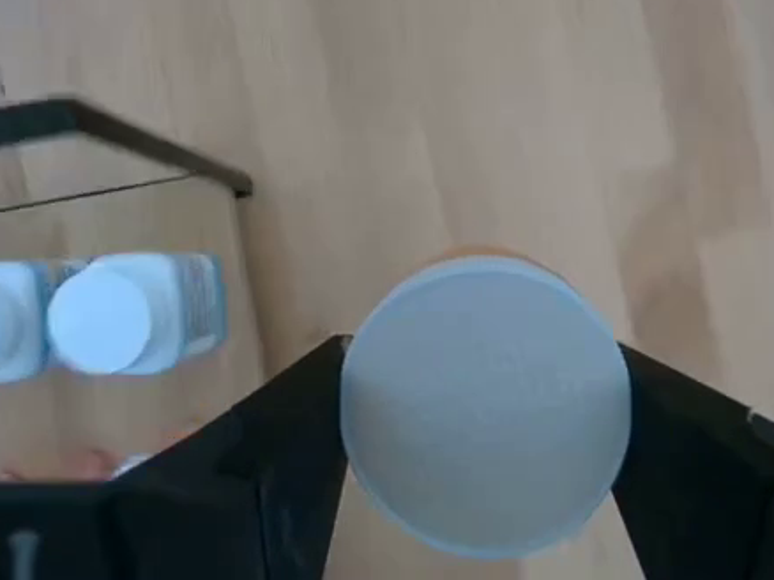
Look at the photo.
Would a person facing the camera see the bottle seen at (138,312) to the left of the round white cap seen at (488,388)?
Answer: No
Which way, right or left, would the bottle seen at (138,312) travel in the picture if someone kicked it straight at the round white cap seen at (488,388)?
Answer: Right
Of the bottle seen at (138,312) and the round white cap seen at (488,388), is the round white cap seen at (488,388) the one that isn't nearer the camera?
Answer: No
